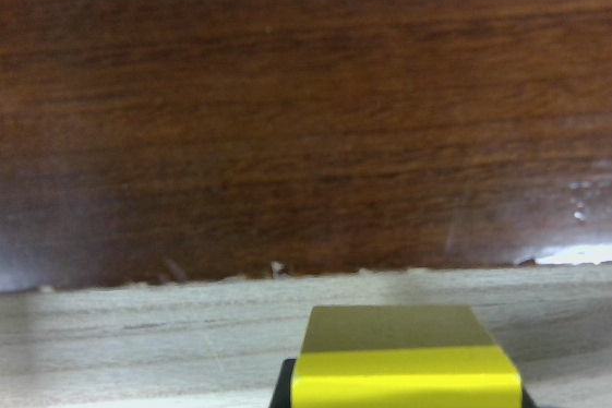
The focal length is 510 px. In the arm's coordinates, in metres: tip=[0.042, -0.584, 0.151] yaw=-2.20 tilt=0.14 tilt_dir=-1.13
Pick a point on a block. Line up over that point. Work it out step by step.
Block: at (403, 390)
Spot straight below the gripper: (391, 383)
Offset right in the image ≈ -0.004 m
Offset up in the image ≈ 0.017 m
Image right, in the arm's axes = (cos(yaw), sin(yaw)) = (cos(-2.20), sin(-2.20)) = (-0.589, -0.808)
Image up, in the arm's axes = (-sin(yaw), cos(yaw)) = (0.808, -0.589)
Move = offset right × image right + offset up × image up = -0.004 × (-0.589, -0.808) + 0.017 × (0.808, -0.589) = (0.016, -0.007) m
Target = tip + move = (0.042, -0.584) + (0.016, -0.007) = (0.058, -0.591) m
Distance to move = √(0.016² + (-0.007)²) = 0.017 m
Already lined up (within 0.02 m)? 0.017 < 0.02, so yes
